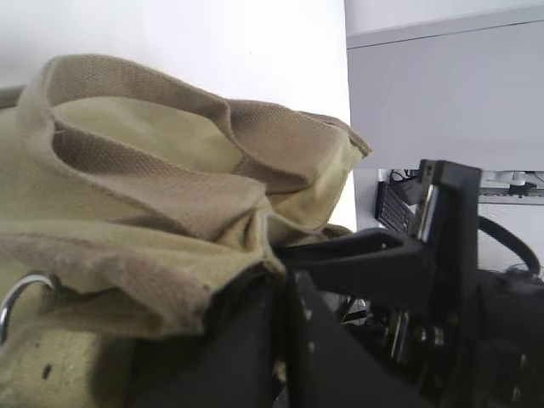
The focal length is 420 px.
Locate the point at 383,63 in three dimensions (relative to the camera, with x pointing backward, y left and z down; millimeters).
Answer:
(-995, -265, -300)

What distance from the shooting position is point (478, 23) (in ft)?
2.90

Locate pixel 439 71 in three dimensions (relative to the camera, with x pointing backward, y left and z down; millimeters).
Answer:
(-951, -379, -267)

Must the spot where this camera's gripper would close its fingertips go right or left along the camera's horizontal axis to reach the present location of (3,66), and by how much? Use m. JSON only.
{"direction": "left", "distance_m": 0.163}

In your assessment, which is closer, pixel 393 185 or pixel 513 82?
pixel 513 82

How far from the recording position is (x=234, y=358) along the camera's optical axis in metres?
0.07

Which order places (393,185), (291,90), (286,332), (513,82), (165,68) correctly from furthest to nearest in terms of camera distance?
(393,185) > (513,82) > (291,90) > (165,68) > (286,332)

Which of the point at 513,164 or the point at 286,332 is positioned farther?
the point at 513,164

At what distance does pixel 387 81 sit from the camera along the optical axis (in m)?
1.01

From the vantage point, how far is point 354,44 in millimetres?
1005

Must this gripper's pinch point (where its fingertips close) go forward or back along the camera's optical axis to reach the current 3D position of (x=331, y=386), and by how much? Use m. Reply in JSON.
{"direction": "back", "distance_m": 0.053}

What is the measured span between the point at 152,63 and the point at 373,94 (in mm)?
792

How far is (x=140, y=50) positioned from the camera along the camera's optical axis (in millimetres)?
338

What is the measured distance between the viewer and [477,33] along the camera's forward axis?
887mm

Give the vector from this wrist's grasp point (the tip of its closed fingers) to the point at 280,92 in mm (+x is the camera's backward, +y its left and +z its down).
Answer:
(-403, -8, -158)

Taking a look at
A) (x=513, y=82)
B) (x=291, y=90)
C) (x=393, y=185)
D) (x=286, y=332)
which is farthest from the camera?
(x=393, y=185)

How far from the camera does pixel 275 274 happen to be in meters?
0.11

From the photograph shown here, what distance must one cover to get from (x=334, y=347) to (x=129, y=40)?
1.031 ft

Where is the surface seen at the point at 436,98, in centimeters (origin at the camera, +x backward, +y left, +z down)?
(-98.1, -38.3, -21.4)

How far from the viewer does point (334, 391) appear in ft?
0.21

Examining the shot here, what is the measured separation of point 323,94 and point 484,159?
1.881 feet

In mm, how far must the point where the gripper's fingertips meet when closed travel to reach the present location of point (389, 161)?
1050

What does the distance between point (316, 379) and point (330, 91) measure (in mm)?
612

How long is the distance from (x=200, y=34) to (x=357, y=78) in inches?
28.25

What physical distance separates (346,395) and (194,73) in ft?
1.20

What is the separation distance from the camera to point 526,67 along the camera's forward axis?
2.879 ft

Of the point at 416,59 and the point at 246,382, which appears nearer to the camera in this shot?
the point at 246,382
